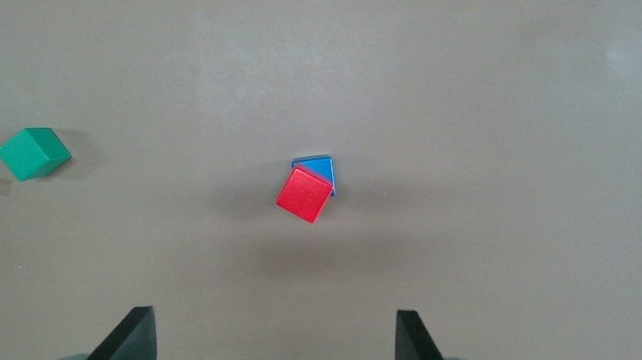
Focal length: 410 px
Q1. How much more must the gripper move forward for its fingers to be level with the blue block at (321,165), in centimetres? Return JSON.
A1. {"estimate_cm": 34.7}

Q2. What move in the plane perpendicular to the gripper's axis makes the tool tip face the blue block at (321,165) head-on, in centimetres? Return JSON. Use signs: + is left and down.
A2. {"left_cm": -3.2, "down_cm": -2.5}

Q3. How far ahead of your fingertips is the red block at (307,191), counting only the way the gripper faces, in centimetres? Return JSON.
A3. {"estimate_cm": 30.2}

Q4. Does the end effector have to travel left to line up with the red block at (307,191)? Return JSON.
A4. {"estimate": false}

